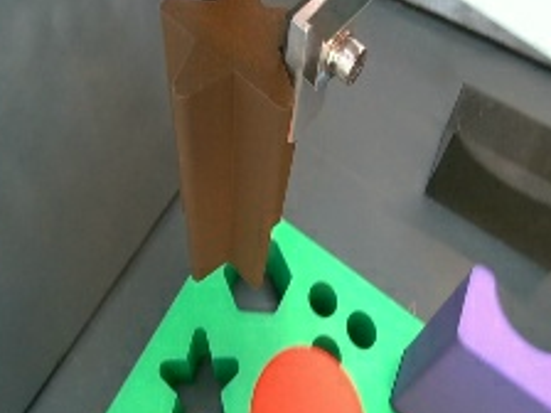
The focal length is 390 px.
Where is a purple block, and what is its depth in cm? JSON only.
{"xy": [488, 369], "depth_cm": 17.8}
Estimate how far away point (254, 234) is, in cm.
16.3
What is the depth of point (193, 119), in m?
0.12
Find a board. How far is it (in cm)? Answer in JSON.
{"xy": [188, 345], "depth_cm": 27.8}
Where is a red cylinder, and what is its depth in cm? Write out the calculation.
Position in the image: (306, 411)
Edges: (252, 399), (360, 399)
Apparent size = 360 - 252 = 108 px
Actual size: about 4.7 cm
Distance from the camera = focal length * actual size / apparent size = 390 * 4.7 / 108 = 17.0 cm
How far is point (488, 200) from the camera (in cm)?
35.4
